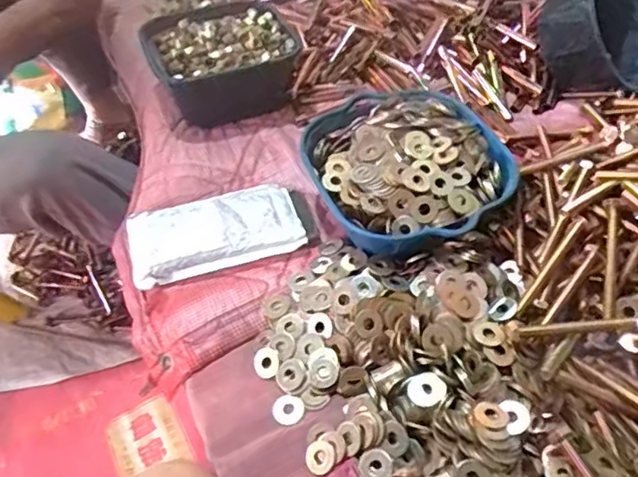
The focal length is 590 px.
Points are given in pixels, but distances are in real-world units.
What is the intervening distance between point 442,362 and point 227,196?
0.28 metres

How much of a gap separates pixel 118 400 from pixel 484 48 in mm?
788

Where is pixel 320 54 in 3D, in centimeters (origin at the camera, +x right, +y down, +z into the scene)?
(0.2, -23.6, 75.0)

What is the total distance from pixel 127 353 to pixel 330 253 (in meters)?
0.61

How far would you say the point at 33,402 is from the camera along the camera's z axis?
1.00m

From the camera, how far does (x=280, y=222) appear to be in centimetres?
58.3

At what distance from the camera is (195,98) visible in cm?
68.5

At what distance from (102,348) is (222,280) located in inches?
23.15

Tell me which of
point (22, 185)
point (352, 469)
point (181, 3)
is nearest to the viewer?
point (352, 469)

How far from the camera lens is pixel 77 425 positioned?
0.98 meters

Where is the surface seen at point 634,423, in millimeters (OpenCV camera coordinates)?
(237, 139, 440)

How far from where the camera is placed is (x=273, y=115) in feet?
2.34

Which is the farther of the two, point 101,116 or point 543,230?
point 101,116

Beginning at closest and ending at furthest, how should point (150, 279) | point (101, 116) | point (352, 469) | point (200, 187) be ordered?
point (352, 469)
point (150, 279)
point (200, 187)
point (101, 116)

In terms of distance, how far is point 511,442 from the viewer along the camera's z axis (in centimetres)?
41.7

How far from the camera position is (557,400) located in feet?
1.50

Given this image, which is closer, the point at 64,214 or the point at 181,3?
the point at 64,214

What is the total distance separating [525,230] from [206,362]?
1.034 feet

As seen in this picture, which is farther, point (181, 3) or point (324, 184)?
point (181, 3)

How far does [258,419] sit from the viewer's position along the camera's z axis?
19.20 inches

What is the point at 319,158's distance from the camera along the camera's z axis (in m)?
0.58

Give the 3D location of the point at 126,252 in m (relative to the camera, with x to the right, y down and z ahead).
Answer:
(-0.190, 0.014, 0.592)

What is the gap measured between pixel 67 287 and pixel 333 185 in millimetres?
748
